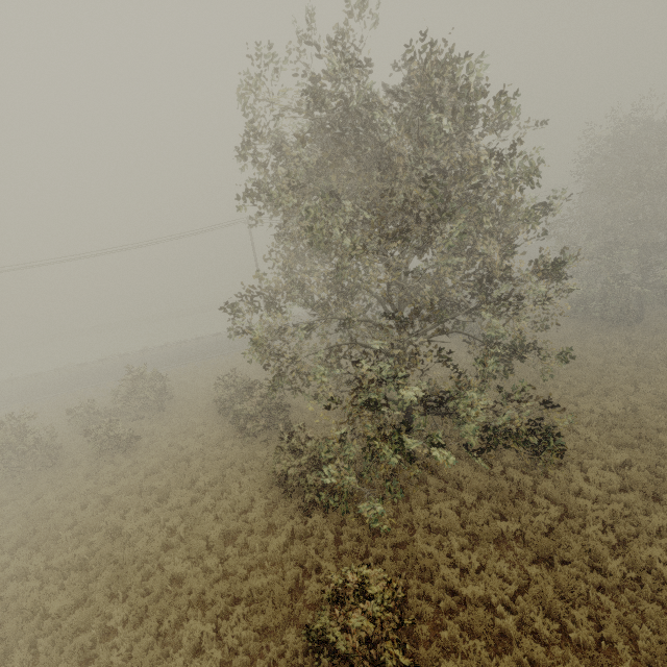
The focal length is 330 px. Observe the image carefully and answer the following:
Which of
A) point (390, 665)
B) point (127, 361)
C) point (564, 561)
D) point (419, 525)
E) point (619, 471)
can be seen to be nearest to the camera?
point (390, 665)

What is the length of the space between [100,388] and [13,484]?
549 inches

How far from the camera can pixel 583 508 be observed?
34.0 ft

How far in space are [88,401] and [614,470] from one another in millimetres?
26894

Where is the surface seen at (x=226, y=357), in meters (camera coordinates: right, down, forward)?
(-9.96, 2.28, 31.09)

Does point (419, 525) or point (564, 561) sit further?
point (419, 525)

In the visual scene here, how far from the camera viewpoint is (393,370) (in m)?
9.82

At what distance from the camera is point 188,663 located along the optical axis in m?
7.90

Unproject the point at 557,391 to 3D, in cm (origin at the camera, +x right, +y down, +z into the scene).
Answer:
(1143, 296, 1705)

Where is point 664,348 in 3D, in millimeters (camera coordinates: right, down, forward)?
(20231, 924, 20391)

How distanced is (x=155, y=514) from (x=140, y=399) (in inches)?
418

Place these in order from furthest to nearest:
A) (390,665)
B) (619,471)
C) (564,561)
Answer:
(619,471)
(564,561)
(390,665)

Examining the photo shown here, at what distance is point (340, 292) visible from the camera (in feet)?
39.7

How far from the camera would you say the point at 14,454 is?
63.8 feet

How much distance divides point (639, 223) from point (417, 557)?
26.2 m

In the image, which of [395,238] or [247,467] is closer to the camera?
[395,238]

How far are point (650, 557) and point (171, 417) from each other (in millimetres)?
22255

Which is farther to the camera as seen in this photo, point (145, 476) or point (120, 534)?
point (145, 476)

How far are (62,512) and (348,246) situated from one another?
52.8 ft

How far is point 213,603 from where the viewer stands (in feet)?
30.5

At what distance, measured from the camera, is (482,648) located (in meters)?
7.66

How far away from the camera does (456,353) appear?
978 inches

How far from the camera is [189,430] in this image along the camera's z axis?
18.5 m
